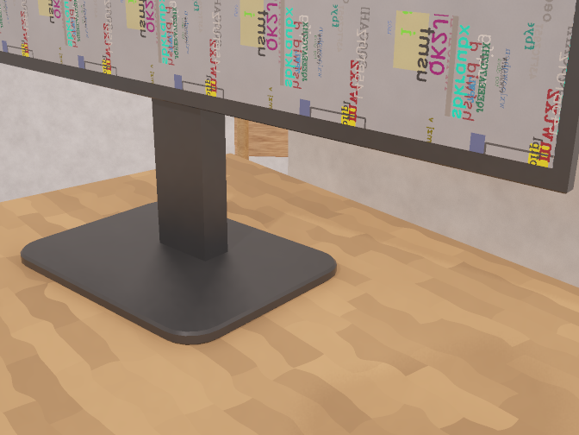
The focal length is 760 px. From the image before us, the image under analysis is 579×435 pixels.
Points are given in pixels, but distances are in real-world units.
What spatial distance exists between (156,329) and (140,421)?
0.301ft

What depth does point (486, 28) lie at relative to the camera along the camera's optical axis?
14.94 inches

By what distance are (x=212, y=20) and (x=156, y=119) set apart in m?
0.11

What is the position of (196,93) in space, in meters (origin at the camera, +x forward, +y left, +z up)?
(0.535, 0.066, 0.088)

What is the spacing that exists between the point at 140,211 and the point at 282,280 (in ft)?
0.63

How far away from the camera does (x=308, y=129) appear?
1.560ft

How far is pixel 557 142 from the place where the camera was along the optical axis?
0.37m

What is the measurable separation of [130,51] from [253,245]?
0.598 ft

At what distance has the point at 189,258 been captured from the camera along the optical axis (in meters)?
0.60

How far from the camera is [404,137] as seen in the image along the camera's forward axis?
430 mm

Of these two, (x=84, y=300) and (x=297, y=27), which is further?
(x=84, y=300)

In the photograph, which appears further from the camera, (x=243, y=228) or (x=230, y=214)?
(x=230, y=214)

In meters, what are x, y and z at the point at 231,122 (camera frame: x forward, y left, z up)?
(2.782, 0.214, 0.350)

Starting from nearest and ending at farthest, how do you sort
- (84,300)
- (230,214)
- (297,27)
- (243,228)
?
1. (297,27)
2. (84,300)
3. (243,228)
4. (230,214)

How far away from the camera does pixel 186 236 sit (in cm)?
60.2

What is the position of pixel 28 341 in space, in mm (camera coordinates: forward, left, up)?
(499, 173, -82)

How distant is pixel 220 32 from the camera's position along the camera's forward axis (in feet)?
1.65

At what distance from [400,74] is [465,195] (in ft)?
1.24

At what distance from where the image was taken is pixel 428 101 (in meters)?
0.41

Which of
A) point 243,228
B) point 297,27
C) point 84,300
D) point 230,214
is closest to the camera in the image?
point 297,27

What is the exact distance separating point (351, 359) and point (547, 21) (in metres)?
0.24

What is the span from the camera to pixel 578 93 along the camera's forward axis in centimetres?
35.8

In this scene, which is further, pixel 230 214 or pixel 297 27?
pixel 230 214
